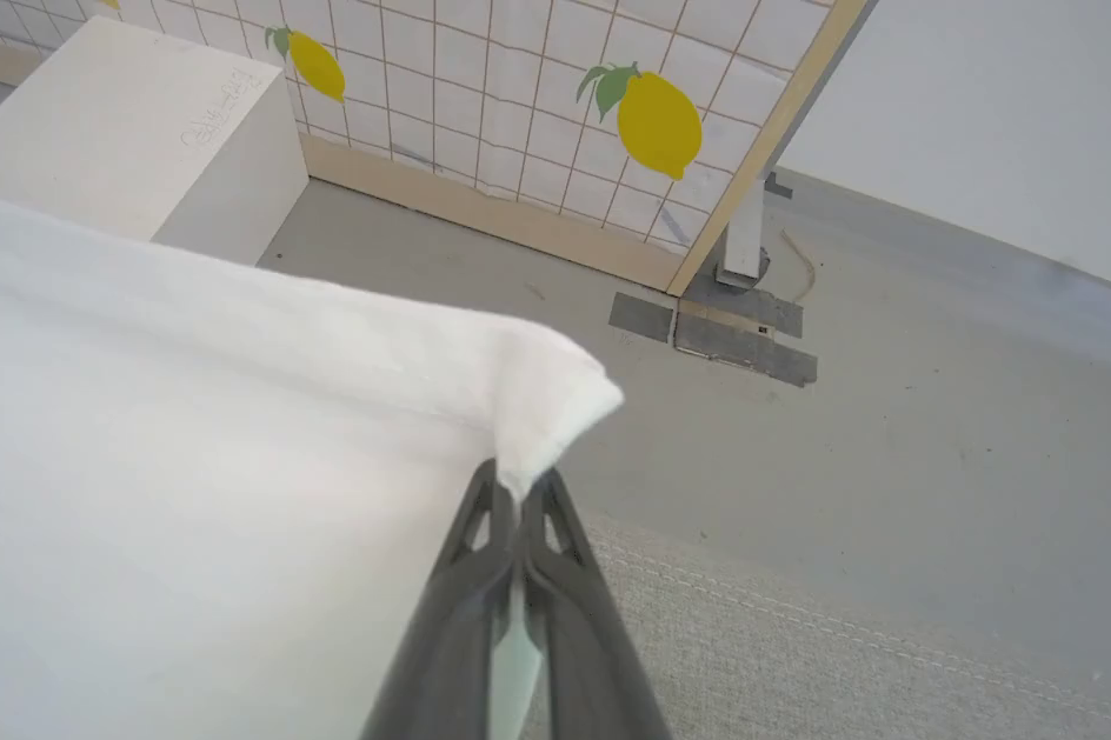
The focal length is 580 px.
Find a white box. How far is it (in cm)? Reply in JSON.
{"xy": [141, 142], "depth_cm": 52.4}
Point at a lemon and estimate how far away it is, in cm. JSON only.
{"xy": [659, 121], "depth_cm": 50.8}
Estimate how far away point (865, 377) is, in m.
0.670
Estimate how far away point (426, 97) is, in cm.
56.1
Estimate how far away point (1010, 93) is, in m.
0.547
